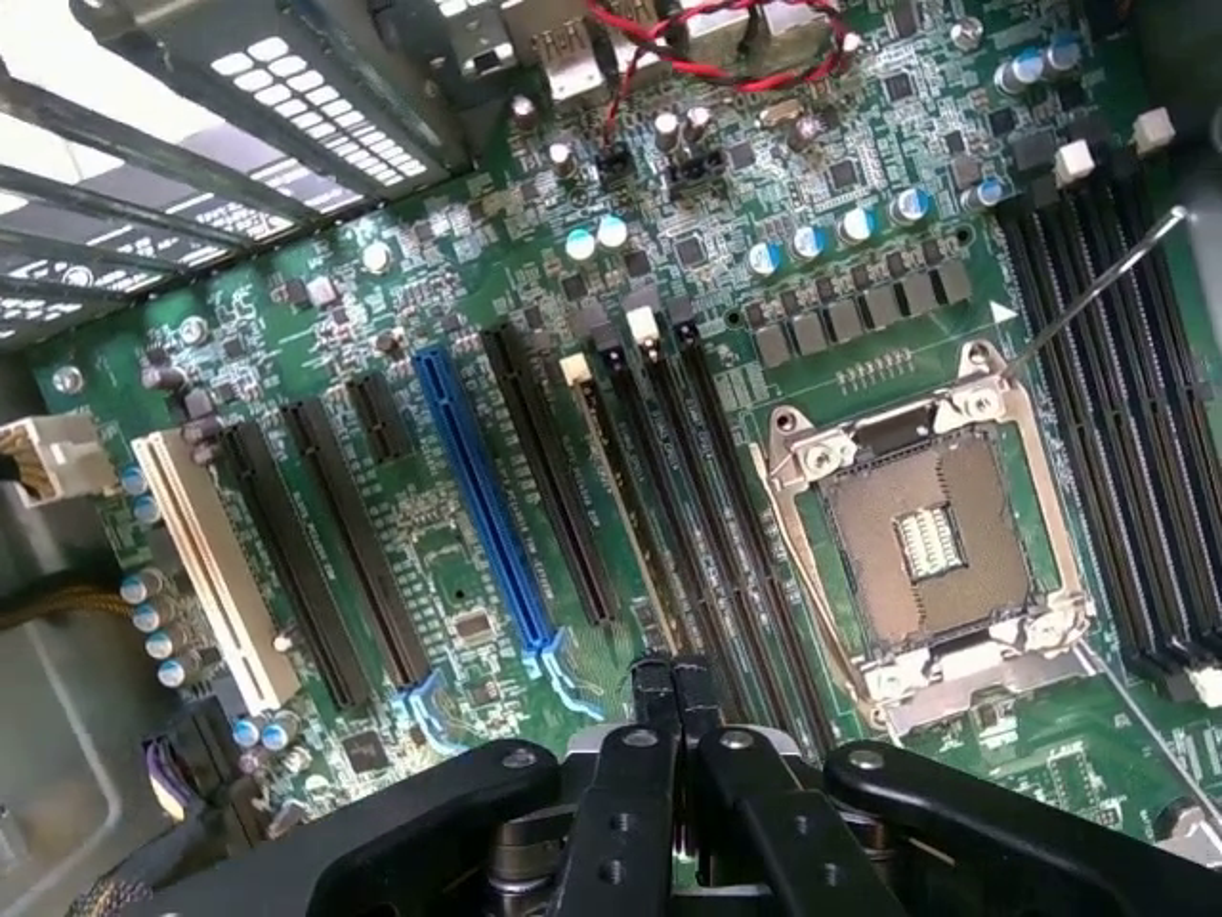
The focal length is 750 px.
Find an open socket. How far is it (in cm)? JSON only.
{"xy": [932, 539], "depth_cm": 21.6}
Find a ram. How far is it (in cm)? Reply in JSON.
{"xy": [627, 501], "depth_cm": 21.6}
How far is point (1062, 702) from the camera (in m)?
0.221
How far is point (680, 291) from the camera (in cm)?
21.0
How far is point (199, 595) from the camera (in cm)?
21.1
